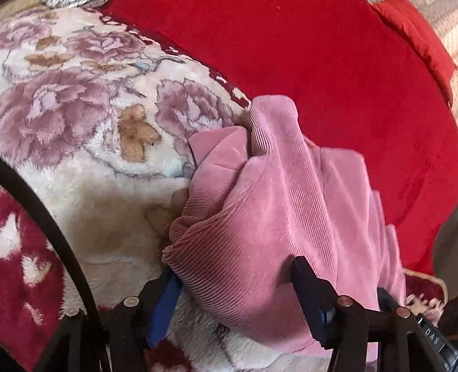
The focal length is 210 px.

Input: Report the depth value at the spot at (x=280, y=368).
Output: 4.5 inches
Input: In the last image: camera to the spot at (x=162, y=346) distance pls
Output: 3.7 inches
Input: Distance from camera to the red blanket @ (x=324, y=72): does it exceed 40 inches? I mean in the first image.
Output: Nope
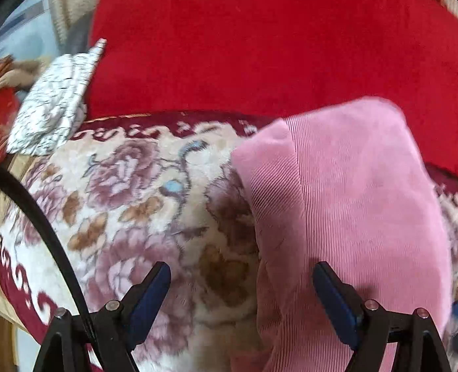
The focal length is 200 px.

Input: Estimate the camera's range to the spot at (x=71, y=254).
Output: 7.6 inches
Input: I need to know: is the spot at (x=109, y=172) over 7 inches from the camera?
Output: Yep
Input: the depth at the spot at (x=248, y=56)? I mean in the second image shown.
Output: 13.0 inches
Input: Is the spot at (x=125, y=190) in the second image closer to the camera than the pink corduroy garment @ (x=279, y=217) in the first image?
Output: Nope
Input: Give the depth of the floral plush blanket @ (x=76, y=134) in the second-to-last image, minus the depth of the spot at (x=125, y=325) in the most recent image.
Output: 2.9 inches
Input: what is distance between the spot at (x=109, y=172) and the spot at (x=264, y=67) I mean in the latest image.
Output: 12.8 inches
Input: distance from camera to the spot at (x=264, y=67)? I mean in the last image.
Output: 13.0 inches
